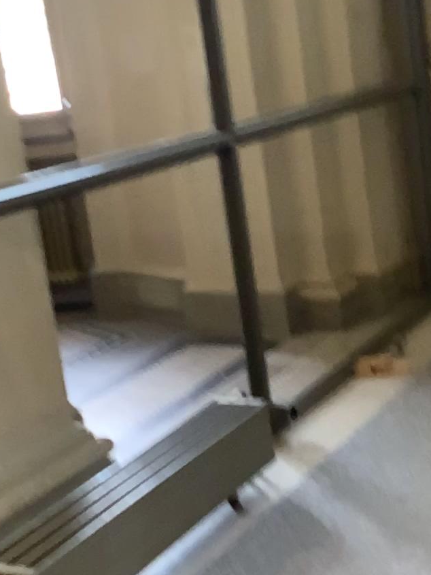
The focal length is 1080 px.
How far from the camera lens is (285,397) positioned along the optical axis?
4.37 m

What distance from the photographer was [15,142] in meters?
3.50

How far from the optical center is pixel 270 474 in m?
3.69

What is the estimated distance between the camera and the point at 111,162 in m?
3.29

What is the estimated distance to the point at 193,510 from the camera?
3.17 meters

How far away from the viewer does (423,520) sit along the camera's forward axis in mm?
3176

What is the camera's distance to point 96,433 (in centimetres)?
428

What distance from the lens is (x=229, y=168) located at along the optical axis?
384 cm

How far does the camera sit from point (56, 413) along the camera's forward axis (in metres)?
3.64
